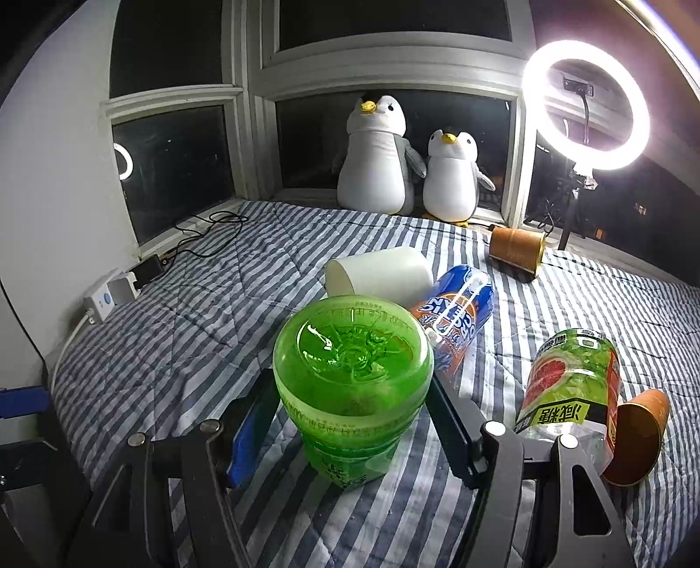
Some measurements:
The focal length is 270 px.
the white cup at x=378, y=276 depth (from camera) (centimeters): 24.1
est. distance the white cup at x=378, y=276 to the green cup at x=351, y=388 (centimeters): 16.9
distance camera to point x=463, y=472 (centimeters): 6.5
